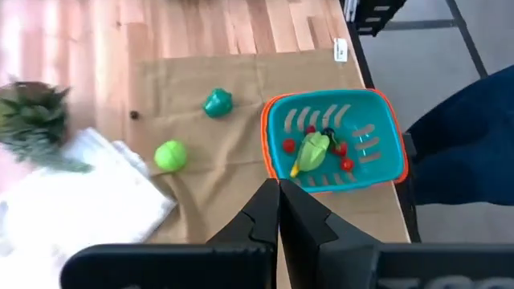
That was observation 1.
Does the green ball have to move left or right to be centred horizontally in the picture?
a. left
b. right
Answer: b
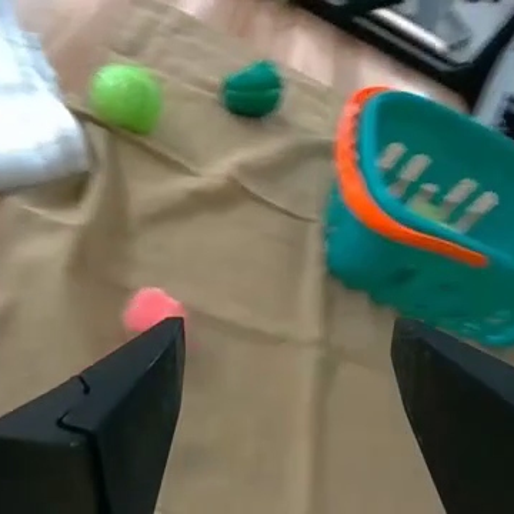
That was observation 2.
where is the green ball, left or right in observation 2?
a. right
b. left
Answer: b
